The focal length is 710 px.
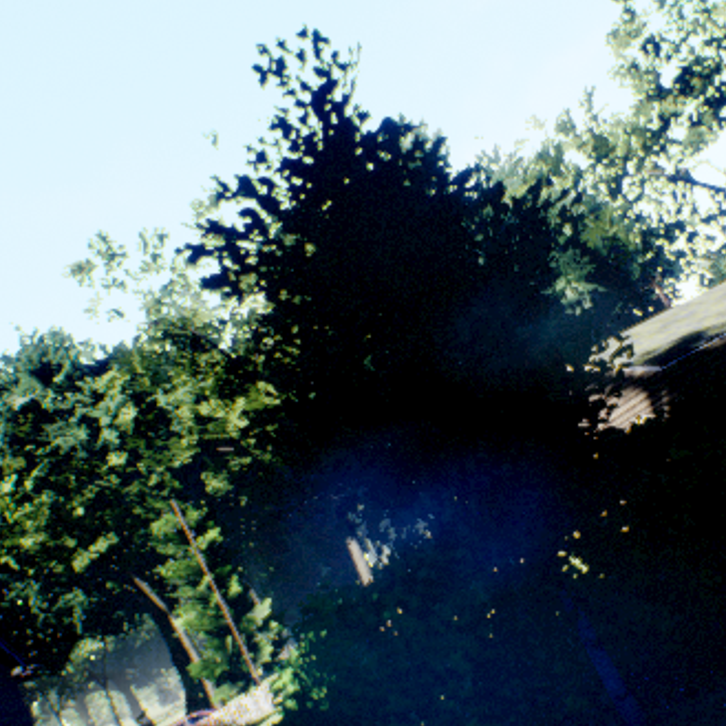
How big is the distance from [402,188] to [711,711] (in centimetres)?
714

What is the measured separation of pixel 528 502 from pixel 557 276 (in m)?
65.5

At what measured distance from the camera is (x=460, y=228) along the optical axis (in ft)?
29.3

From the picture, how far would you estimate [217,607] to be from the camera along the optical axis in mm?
54572

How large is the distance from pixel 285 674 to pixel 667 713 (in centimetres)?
948

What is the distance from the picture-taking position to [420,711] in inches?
336

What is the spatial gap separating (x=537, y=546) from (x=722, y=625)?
4.28 metres

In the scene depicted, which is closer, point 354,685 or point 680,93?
point 354,685

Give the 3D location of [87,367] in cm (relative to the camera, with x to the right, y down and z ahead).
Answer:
(-2239, 56, 6429)

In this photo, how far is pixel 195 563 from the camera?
2180 inches

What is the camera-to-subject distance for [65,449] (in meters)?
59.9

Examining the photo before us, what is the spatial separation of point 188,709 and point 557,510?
2695 inches

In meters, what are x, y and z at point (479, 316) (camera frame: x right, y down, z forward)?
(1.38, -0.54, 8.15)

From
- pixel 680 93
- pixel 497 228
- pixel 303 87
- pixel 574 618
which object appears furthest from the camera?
pixel 680 93

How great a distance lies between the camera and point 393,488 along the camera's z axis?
9057 mm

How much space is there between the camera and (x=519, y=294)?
811cm

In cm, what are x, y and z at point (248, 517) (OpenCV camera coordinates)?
(-1246, 1749, 8217)

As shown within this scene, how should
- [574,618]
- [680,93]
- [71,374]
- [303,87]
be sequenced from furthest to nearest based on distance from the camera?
[71,374] > [680,93] > [303,87] > [574,618]

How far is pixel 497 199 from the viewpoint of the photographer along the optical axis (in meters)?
9.06

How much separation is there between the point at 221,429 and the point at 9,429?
35399 millimetres

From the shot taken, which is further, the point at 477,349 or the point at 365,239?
the point at 365,239

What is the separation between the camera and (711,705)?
714 centimetres

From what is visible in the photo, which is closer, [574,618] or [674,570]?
[574,618]
